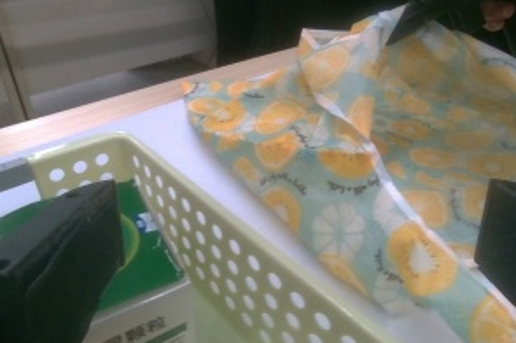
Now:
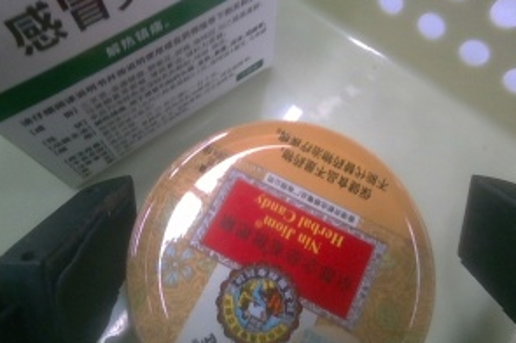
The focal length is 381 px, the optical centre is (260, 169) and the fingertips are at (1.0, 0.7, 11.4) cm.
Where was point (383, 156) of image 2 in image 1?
out of view
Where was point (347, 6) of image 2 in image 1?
[247, 331]
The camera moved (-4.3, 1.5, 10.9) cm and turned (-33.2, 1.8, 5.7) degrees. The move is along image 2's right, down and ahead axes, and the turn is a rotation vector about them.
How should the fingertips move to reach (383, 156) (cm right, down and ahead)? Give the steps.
Match in image 1: out of view, so can't triangulate
Depth by eye: about 12.2 cm
Right of the camera = (x - centre x) * depth / focal length = (383 - 260) * 12.2 / 381 = 3.9 cm
Down from the camera = (y - centre y) * depth / focal length = (156 - 169) * 12.2 / 381 = -0.4 cm
Offset = (right, down, depth) - fingertips = (3.9, -0.4, 12.2) - (1.0, 0.7, 11.4) = (2.9, -1.1, 0.8) cm
Would closing now pinch that exact spot? maybe
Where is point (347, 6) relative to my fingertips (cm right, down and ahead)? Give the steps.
Match in image 1: (247, 331)
Lens distortion: small
Without the rotation = (247, 331) rotated by (33.2, -1.8, -5.7) degrees = (240, 102)
Disparity in x = 240 - 347 = -107 px
Pixels from centre = 240 - 260 = -20 px
Depth = (focal length * move right - pixels from centre * move ahead) / disparity = (381 * (-4.3) - (-20) * 10.9) / (-107) = (-1638.3 - (-218)) / (-107) = -1420.3 / (-107) = 13.3 cm
Right of the camera = (x - centre x) * depth / focal length = (347 - 260) * 13.3 / 381 = 3.0 cm
Down from the camera = (y - centre y) * depth / focal length = (6 - 169) * 13.3 / 381 = -5.7 cm
Offset = (right, down, depth) - fingertips = (3.0, -5.7, 13.3) - (1.0, 0.7, 11.4) = (2.0, -6.4, 1.9) cm
Would closing now pinch that exact spot? no
